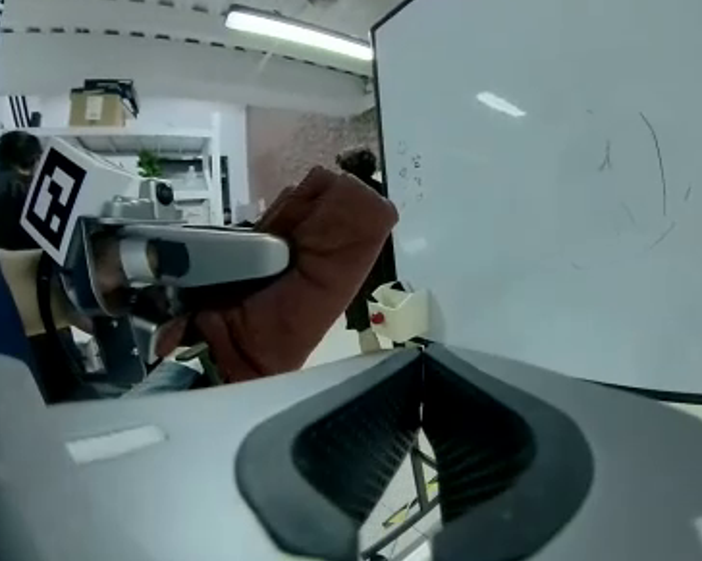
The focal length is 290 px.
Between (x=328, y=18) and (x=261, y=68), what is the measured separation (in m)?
0.82

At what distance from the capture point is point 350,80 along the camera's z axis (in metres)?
2.64

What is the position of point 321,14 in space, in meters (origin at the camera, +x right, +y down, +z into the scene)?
(-0.353, -1.983, 1.704)

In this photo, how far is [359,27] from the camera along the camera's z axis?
5.996ft

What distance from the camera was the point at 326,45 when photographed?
1.61 metres

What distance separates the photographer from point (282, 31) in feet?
4.82

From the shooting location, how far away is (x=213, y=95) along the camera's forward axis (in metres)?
2.34

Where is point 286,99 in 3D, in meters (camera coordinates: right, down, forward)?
(-0.708, -1.703, 2.535)

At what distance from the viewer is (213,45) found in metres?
1.98

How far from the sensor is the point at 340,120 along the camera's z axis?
2976 millimetres

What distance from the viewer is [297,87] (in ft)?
8.13

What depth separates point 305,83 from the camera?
8.158 feet

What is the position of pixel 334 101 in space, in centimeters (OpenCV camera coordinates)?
(-24.5, -182.1, 269.9)
